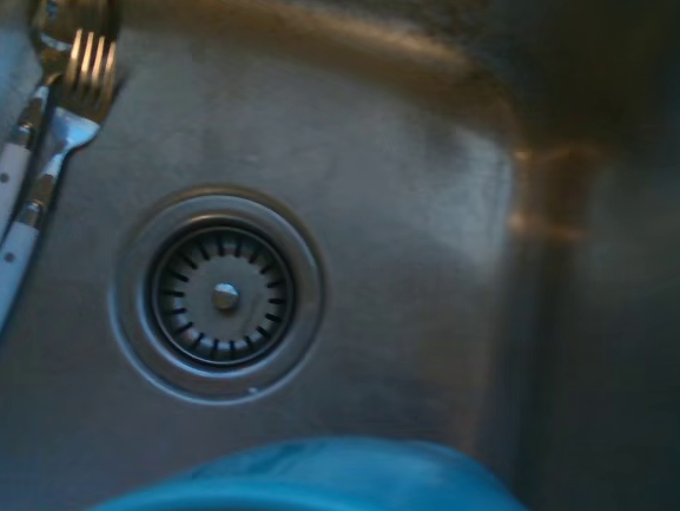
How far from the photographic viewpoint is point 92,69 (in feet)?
1.357

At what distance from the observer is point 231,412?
1.306ft

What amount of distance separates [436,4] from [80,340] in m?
0.273

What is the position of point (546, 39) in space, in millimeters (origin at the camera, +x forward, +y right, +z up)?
(378, 110, 116)

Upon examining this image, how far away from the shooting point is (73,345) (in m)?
0.399

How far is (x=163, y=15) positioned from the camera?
42.5cm

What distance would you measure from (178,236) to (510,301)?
19.6 centimetres

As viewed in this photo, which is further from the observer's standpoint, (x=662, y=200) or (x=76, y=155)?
(x=76, y=155)

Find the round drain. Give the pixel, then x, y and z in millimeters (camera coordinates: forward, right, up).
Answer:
(222,299), at (408, -68, -25)

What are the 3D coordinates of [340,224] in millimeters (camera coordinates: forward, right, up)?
(415, 0, 18)

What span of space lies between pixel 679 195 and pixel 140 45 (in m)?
0.309

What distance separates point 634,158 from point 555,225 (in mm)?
61

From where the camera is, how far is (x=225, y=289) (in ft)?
1.340

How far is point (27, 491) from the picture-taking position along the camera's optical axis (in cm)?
38.9

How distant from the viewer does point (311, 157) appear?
41.9 centimetres

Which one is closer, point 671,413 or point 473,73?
point 671,413

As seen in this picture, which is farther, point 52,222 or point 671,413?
point 52,222

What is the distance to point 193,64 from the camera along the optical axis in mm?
425
